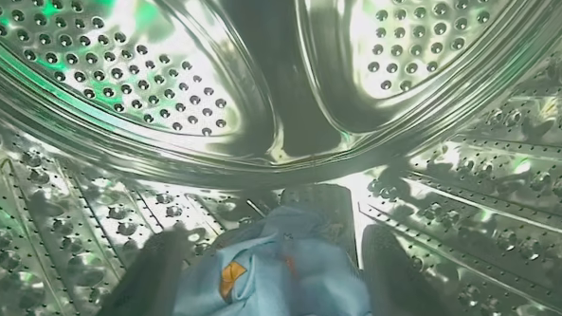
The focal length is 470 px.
> Camera distance of the steel drum at x=11, y=15?
35.1 centimeters
> If you measured from the camera, would point x=172, y=213 or point x=528, y=239 be closer?
point x=528, y=239
> Can you tell how far point x=428, y=76 is from the camera?
37.3 centimeters
> Is point x=157, y=54 or point x=556, y=176 the nearer one?
point x=556, y=176
> Depth of point x=237, y=196 from the viewer?
42.7 centimeters
